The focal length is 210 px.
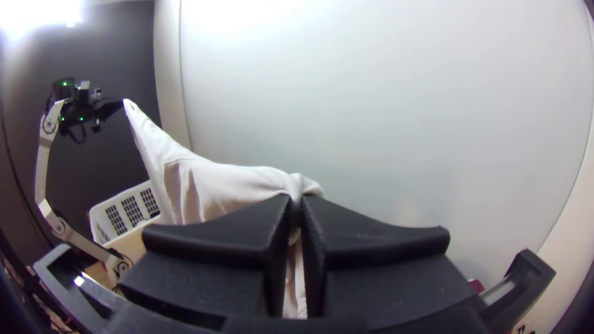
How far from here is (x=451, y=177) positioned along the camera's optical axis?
1.557 feet

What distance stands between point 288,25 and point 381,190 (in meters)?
0.61

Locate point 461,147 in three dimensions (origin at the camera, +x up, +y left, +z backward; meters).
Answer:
(-0.015, -0.432, -0.440)

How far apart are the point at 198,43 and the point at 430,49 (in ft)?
3.35

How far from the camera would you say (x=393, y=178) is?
0.58 meters

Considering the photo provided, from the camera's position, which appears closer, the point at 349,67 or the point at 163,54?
the point at 349,67

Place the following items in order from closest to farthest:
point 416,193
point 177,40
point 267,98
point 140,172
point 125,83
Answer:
1. point 416,193
2. point 267,98
3. point 177,40
4. point 125,83
5. point 140,172

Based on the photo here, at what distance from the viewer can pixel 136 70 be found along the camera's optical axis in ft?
4.12

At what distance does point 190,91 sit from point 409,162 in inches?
45.00

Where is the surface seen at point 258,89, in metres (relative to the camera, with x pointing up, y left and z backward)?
(0.199, 0.146, -0.782)

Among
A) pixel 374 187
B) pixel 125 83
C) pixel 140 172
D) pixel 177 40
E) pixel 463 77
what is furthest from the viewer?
pixel 140 172

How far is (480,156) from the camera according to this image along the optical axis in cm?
41.0

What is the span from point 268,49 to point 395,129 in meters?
0.50

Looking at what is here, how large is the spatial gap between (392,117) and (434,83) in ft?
0.50

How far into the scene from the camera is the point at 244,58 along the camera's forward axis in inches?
30.57

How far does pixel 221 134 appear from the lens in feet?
3.31

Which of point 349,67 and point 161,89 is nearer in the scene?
point 349,67

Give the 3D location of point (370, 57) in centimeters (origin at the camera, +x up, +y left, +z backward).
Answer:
(22.7, -19.6, -51.9)

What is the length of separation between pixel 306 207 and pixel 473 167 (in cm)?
59.2

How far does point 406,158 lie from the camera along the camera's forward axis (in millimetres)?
543

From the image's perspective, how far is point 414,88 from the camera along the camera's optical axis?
1.562 ft

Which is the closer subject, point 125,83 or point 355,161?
point 355,161

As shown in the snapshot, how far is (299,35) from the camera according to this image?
2.024 ft
